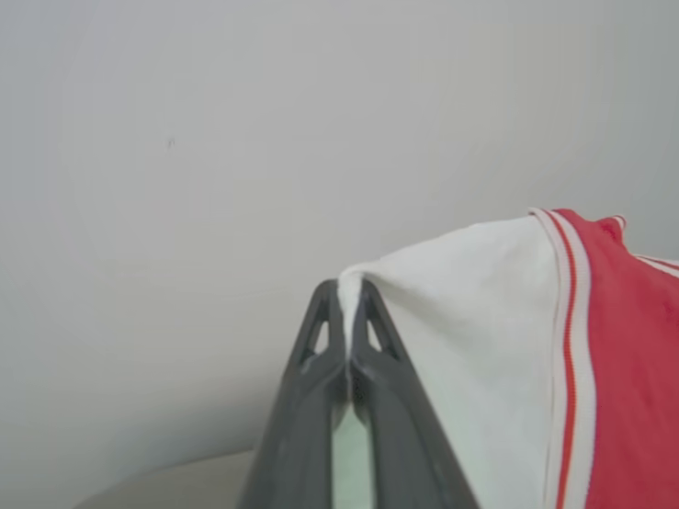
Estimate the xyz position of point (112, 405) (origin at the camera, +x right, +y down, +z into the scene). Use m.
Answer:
(-0.298, 0.199, 0.607)

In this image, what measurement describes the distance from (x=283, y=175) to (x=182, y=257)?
140 millimetres

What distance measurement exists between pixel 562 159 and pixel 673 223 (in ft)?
0.655

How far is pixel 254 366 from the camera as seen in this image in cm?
59.1

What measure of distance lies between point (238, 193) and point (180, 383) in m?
0.301

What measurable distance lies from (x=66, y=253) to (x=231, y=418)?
1.083ft

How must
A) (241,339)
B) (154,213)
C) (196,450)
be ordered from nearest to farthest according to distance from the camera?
(154,213), (241,339), (196,450)

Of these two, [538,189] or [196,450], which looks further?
[196,450]

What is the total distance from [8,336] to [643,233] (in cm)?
75.4

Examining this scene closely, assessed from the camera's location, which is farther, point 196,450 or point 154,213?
point 196,450

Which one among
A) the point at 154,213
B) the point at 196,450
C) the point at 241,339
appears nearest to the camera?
the point at 154,213

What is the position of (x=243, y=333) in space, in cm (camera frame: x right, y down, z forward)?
(-11.5, 9.5, 55.2)

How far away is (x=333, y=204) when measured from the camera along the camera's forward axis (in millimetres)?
451

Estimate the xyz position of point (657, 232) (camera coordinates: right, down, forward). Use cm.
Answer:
(39.5, -2.6, 54.5)

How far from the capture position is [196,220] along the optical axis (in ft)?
1.447

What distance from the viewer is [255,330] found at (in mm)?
552

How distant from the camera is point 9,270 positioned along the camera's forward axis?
45.4cm

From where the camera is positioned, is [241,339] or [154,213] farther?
[241,339]

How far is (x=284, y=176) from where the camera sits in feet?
1.397

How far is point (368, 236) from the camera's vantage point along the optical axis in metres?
0.481

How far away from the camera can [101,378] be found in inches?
22.49

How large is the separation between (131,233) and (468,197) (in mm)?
341

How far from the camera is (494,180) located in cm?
46.5
